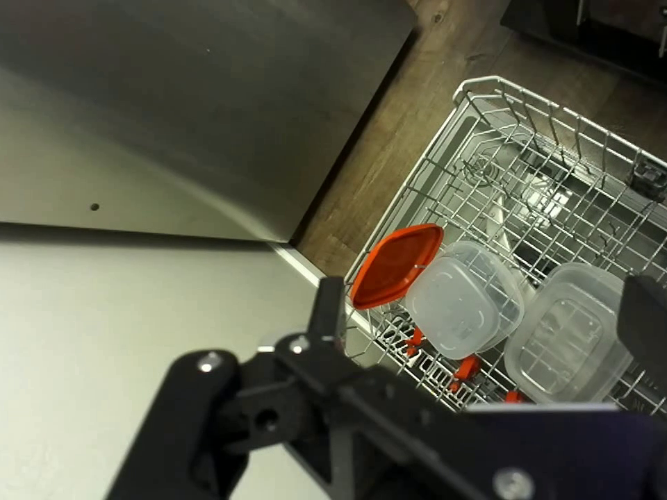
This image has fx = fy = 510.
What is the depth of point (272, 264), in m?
1.418
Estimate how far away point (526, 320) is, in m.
0.750
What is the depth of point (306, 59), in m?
1.125
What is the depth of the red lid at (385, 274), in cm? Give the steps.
True span ≈ 17.4 cm
Opposite edges: (358, 308), (427, 223)
Span in the image = √((427 − 358)² + (308 − 223)²) = 109 px
Depth = focal length × true span / span in the image = 510 × 17.4 / 109 = 81.4 cm
